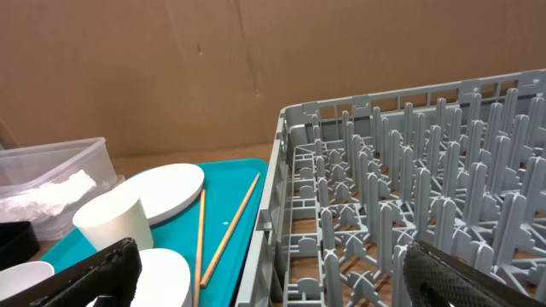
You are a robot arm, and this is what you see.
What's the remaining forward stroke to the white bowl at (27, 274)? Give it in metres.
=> ~0.164 m
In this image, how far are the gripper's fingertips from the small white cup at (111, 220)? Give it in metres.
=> ~0.287 m
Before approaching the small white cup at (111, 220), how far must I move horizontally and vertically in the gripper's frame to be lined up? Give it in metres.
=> left: 0.182 m; down: 0.129 m
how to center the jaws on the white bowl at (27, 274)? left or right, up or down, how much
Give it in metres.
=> left: 0.291 m; down: 0.198 m
